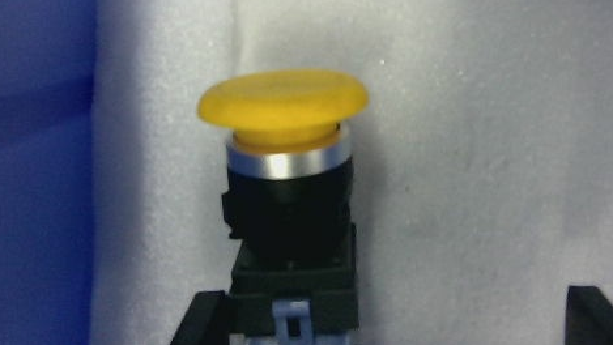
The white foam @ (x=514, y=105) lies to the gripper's right.
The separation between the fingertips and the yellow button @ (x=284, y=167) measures 57mm.
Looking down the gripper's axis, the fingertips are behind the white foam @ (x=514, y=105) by 11mm.
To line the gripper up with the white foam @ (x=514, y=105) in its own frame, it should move 33mm right and 53mm up.
